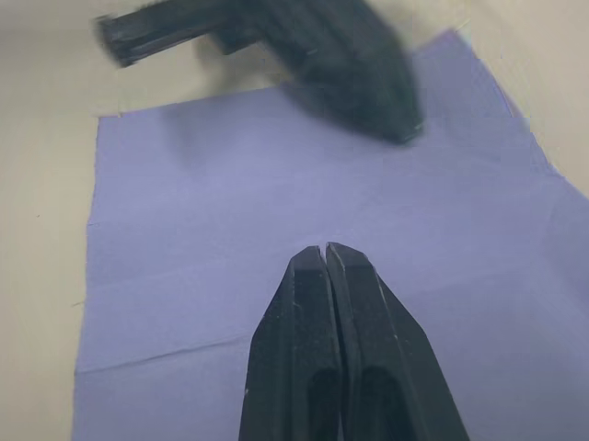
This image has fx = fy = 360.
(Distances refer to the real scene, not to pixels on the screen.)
As the crow flies, pixel column 340, row 309 to pixel column 183, row 188 is 0.077 m.
Taking depth into account, pixel column 177, row 209 and pixel column 313, row 299 are 0.068 m apart.
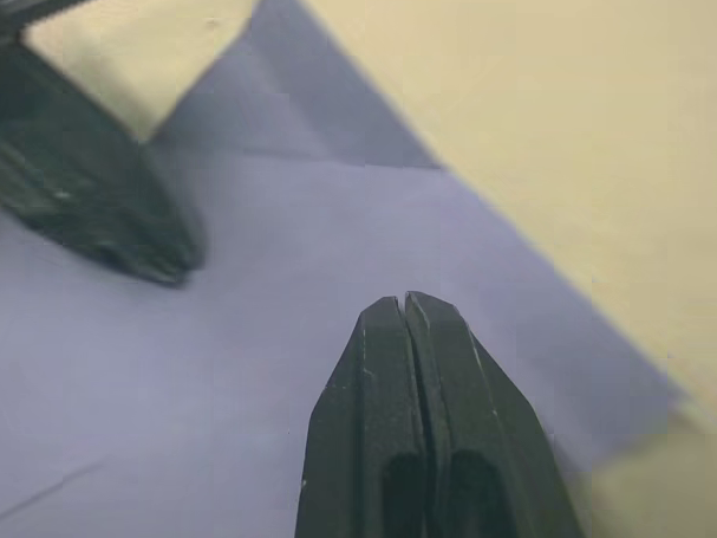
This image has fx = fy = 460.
As the crow flies, pixel column 260, row 135 to pixel column 131, row 277 is 0.056 m.
Taking depth into account, pixel column 507, row 237 and pixel column 64, row 91 are 0.114 m apart.
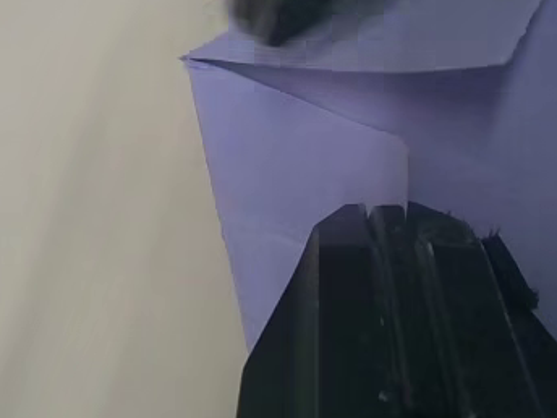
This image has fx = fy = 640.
As the crow flies, pixel column 334, row 204 to pixel column 465, row 119 is 0.025 m.
Taking depth into account, pixel column 397, row 216 and pixel column 373, row 31 are 0.042 m apart.
